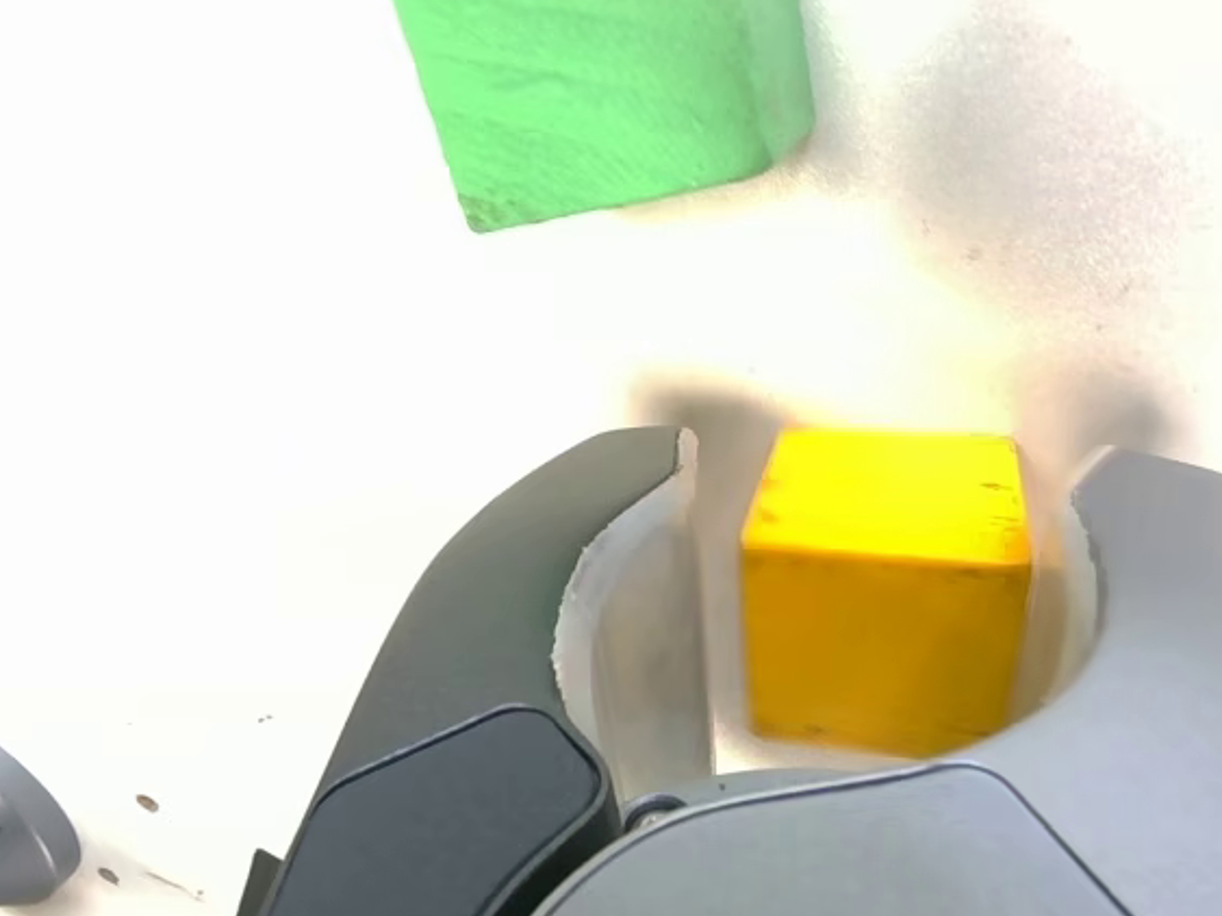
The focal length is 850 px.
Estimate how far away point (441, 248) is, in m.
0.15
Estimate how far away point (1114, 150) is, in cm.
12.1
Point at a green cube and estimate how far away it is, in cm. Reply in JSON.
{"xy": [606, 94], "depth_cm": 9.6}
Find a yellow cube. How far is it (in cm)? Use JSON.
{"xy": [882, 613], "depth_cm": 11.6}
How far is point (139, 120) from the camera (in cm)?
15.7
